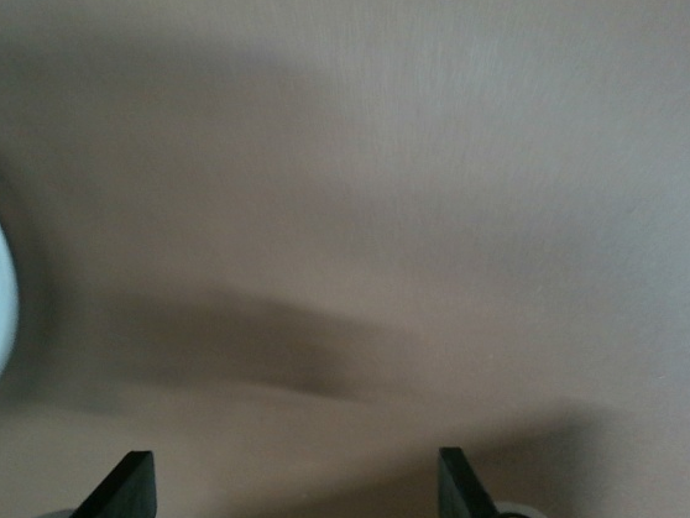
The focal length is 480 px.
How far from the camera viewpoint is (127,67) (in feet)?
0.481

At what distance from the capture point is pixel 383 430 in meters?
0.211

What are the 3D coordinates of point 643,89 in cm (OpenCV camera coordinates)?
(10.7, -6.0, 17.6)

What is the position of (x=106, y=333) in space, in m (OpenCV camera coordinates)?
(-0.089, 0.028, 0.174)

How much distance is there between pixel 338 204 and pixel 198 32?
70mm

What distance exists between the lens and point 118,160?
0.509ft

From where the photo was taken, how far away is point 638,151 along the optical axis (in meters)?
0.184

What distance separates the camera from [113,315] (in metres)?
0.173

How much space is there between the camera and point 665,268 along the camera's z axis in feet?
0.672

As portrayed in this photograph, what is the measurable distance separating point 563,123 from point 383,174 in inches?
2.65

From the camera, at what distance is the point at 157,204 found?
162 mm

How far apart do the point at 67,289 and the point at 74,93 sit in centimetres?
6.7

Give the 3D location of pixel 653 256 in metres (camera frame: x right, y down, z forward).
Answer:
(0.128, -0.001, 0.202)

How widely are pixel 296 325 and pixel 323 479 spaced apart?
0.265 feet

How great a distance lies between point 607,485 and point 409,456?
0.368 feet

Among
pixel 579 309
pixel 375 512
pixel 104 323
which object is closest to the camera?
pixel 104 323

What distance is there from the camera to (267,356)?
0.189m

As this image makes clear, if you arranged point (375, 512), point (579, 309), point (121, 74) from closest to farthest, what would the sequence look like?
point (121, 74) → point (579, 309) → point (375, 512)

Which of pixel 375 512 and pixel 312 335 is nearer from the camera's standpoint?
pixel 312 335

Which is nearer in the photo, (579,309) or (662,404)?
(579,309)

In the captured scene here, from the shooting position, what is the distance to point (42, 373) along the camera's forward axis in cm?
17.5

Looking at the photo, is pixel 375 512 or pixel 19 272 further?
pixel 375 512

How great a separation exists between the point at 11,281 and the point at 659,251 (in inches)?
9.69
